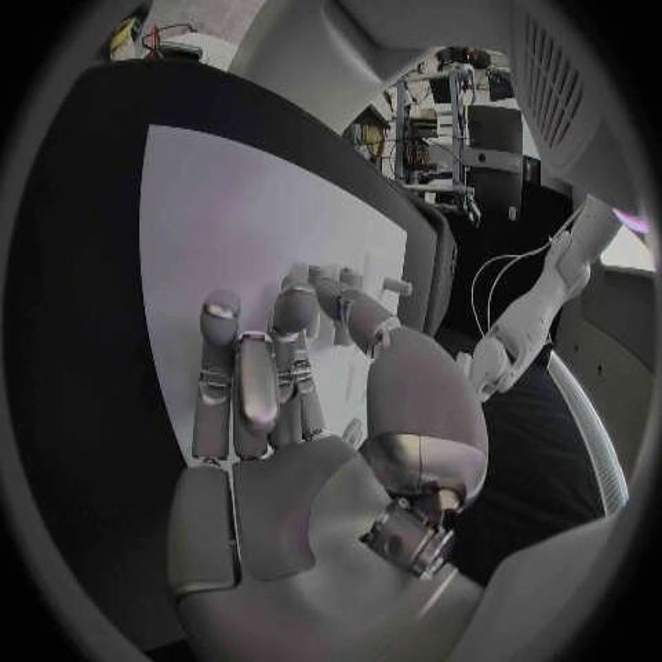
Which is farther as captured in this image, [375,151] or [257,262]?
[375,151]

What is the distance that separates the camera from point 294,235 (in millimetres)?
141

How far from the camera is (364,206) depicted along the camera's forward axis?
0.203 metres

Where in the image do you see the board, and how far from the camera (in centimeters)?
(208, 222), 9.2 centimeters

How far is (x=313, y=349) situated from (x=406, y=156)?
122.6 centimetres

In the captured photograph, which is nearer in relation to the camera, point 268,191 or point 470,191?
point 268,191

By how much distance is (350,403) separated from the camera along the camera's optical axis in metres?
0.292

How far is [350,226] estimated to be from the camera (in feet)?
0.630

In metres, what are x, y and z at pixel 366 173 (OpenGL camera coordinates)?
(0.049, 0.154, -0.193)

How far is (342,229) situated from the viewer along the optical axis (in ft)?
0.598

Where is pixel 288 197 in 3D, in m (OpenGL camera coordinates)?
(-0.029, 0.082, -0.129)

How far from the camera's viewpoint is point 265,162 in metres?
0.108

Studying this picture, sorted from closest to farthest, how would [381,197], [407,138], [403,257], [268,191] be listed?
[268,191], [381,197], [403,257], [407,138]

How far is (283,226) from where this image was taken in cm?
13.3

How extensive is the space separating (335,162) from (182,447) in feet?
0.786

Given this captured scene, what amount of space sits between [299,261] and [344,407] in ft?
0.642

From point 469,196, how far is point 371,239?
3.208 ft

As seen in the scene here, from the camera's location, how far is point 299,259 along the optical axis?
152 mm
